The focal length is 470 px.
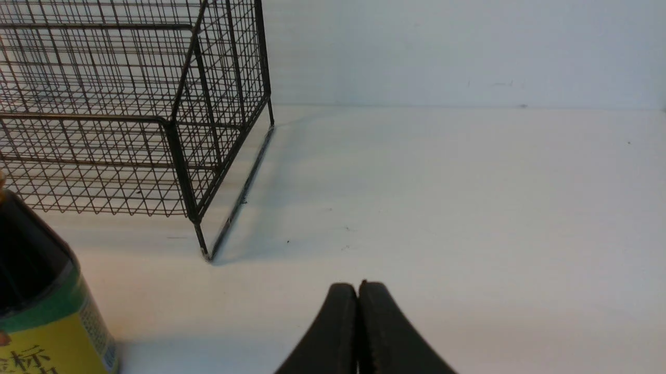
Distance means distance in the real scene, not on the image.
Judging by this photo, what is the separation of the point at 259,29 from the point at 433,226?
0.887 ft

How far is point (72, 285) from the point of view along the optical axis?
23.1 cm

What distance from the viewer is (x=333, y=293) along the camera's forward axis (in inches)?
4.23

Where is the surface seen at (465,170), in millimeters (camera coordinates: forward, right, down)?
(473, 123, -25)

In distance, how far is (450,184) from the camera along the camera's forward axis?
1.484 ft

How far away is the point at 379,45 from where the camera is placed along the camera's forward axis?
54.9 cm

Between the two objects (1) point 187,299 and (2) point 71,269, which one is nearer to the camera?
(2) point 71,269

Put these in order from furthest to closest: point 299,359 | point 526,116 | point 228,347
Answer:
point 526,116
point 228,347
point 299,359

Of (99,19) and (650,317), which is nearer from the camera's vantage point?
(650,317)

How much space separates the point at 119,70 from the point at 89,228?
259mm

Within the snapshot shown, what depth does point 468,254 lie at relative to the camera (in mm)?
373

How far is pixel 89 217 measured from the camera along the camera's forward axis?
419 millimetres

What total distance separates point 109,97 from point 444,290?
490mm

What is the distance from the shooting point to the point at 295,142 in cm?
52.8

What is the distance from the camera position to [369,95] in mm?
589

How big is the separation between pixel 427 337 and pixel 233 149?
0.227m

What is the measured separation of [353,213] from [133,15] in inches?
13.87

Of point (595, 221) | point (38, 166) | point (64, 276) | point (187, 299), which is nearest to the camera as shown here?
point (64, 276)

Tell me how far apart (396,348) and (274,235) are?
320 mm

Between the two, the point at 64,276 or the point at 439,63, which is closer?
the point at 64,276

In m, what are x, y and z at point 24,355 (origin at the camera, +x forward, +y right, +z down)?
(0.223, -0.150, 0.076)

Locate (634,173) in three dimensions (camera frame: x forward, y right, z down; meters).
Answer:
(0.463, 0.284, -0.022)

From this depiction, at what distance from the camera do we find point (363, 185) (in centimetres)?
45.5
